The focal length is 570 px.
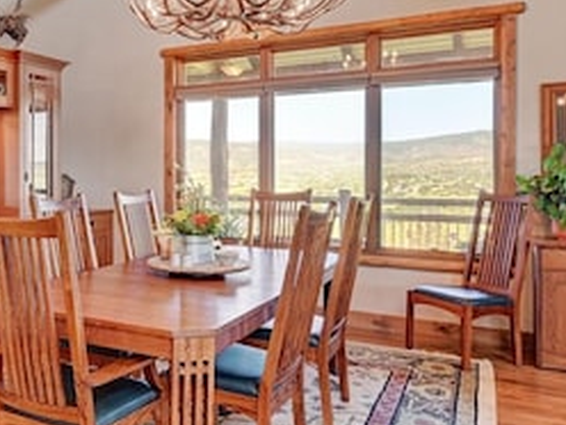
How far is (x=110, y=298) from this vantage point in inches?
89.1

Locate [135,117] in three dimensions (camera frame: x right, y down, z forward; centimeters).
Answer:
(-143, -92, 533)

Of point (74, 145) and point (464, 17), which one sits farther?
point (74, 145)

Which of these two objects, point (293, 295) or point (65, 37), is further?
point (65, 37)

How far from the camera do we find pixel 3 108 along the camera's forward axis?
15.0ft

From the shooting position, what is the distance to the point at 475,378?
4.03 m

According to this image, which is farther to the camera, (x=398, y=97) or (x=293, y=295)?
(x=398, y=97)

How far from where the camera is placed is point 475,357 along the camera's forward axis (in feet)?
15.0

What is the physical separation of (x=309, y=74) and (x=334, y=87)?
0.24 m

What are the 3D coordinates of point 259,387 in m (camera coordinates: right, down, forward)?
(-0.12, 0.66, 2.29)

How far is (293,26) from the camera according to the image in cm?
324

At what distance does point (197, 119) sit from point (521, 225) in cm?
264

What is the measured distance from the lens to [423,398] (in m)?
3.62

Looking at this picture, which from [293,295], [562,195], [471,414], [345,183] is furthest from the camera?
[345,183]

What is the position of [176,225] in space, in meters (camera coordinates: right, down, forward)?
(-0.57, 0.06, 2.98)

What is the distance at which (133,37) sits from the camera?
527cm

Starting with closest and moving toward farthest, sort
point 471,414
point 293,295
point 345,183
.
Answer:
point 293,295 → point 471,414 → point 345,183

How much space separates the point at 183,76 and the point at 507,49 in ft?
8.30

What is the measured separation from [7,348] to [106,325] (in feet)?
1.17

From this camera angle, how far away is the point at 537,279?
439 cm

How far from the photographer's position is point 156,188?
5345 mm

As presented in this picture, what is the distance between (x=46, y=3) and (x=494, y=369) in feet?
16.5

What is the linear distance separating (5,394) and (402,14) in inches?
158
